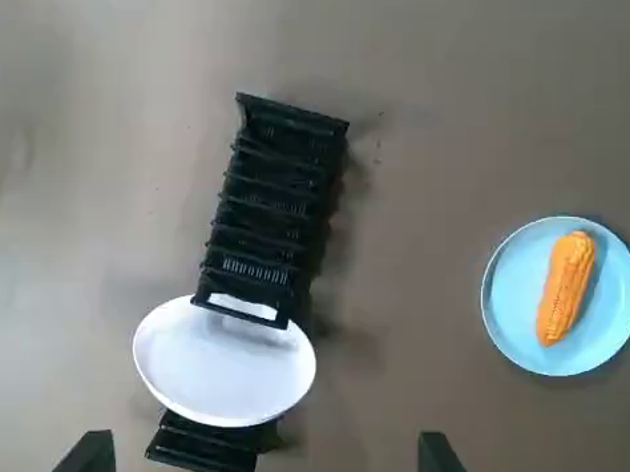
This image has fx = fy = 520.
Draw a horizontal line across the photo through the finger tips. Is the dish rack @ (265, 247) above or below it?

above

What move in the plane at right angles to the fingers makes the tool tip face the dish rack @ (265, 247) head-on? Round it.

left by 3 cm / up by 1 cm

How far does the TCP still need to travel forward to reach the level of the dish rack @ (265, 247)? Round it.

43 cm

